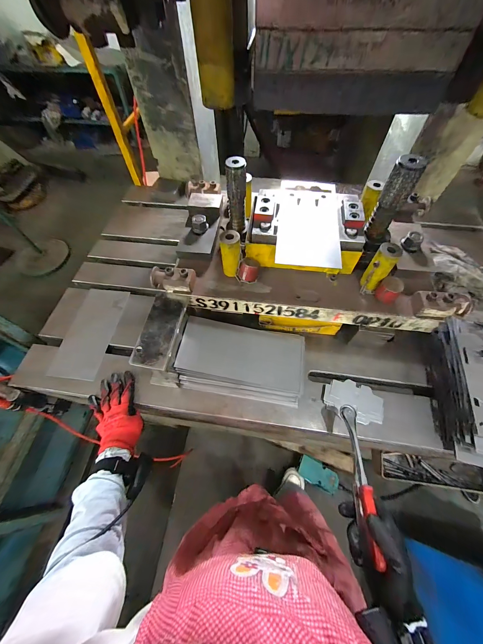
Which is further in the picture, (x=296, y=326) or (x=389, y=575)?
(x=296, y=326)

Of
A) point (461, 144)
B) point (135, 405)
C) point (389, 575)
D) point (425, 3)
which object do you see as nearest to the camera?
point (425, 3)

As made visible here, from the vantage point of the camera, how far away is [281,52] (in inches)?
10.60

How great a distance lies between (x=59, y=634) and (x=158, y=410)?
0.388 m

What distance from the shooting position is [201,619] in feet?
0.633

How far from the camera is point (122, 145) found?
0.974 meters

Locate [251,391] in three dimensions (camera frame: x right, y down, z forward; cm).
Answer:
(2.3, 15.5, 54.4)

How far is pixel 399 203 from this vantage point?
0.451 meters

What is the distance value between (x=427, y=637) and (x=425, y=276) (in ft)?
1.770

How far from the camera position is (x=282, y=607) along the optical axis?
0.209m

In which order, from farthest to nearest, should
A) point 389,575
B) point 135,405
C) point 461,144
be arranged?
1. point 461,144
2. point 135,405
3. point 389,575

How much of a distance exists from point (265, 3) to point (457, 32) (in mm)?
191

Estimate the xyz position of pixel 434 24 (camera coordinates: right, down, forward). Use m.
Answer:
(0.187, -0.288, 0.237)

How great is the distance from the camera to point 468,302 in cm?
46.0

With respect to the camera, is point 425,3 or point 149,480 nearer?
point 425,3

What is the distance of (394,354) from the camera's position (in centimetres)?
59.2

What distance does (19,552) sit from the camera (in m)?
1.010

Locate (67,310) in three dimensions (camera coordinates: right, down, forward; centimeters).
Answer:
(-49.6, -3.2, 69.7)

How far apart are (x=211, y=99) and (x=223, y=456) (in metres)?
1.359

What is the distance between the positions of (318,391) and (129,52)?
0.994 meters

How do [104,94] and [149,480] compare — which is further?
[149,480]

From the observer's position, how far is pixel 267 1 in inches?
9.54

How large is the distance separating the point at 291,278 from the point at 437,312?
282 mm
